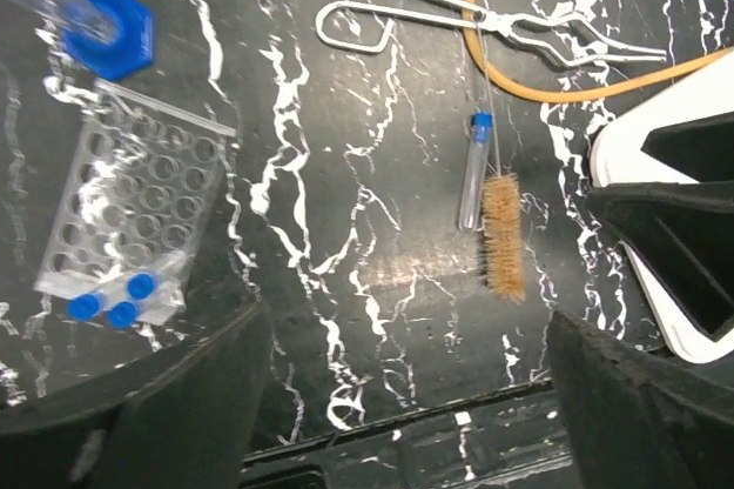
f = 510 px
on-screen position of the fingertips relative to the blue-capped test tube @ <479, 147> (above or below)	below
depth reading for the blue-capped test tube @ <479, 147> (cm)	36.2
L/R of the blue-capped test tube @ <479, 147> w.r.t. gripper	right
